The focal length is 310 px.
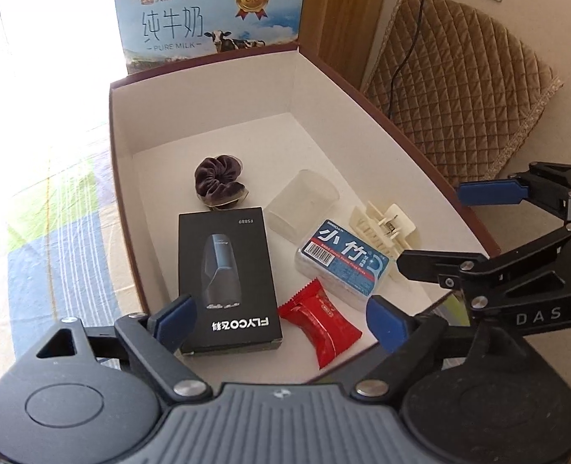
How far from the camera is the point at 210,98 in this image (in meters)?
0.36

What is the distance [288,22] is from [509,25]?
0.48 meters

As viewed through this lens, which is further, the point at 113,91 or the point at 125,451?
the point at 113,91

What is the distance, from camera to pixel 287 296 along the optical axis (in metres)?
0.29

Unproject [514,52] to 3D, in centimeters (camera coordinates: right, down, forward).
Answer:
(44.7, -34.4, 40.2)

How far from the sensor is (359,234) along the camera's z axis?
321mm

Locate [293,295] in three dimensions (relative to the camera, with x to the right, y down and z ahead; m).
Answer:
(0.008, 0.060, 0.294)

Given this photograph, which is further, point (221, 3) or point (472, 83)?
point (472, 83)

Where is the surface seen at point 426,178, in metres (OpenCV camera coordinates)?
(0.124, -0.047, 0.250)

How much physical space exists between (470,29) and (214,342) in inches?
27.97

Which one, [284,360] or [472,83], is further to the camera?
[472,83]

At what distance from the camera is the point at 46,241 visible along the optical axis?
29.4cm

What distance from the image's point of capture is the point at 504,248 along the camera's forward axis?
0.64 metres

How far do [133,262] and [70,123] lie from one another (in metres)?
0.41

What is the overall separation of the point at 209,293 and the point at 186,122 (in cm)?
24.5

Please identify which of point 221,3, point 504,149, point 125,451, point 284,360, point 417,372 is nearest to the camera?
point 125,451

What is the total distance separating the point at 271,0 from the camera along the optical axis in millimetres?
344

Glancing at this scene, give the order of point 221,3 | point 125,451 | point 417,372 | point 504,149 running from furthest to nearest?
point 504,149 > point 221,3 > point 417,372 > point 125,451

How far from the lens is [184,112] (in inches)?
14.21

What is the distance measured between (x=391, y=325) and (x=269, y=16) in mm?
432

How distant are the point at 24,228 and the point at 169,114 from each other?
247mm

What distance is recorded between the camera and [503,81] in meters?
0.45

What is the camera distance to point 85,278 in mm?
279
